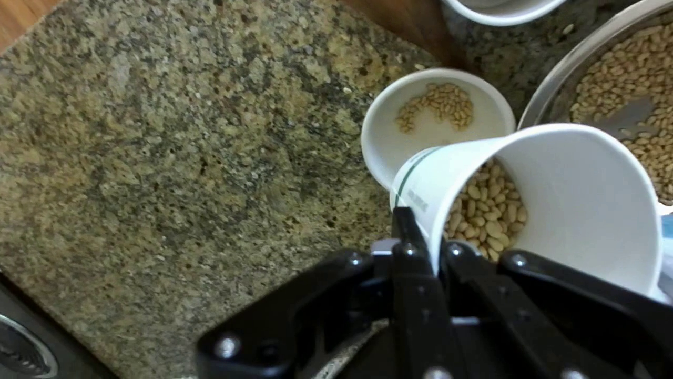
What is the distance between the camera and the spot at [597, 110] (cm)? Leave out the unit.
34.5
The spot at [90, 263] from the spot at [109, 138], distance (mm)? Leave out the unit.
284
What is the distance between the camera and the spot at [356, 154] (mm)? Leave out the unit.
431
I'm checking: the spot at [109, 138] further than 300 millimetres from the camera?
Yes.
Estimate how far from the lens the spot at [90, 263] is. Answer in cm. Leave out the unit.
66.3
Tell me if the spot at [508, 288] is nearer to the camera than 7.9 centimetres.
No.
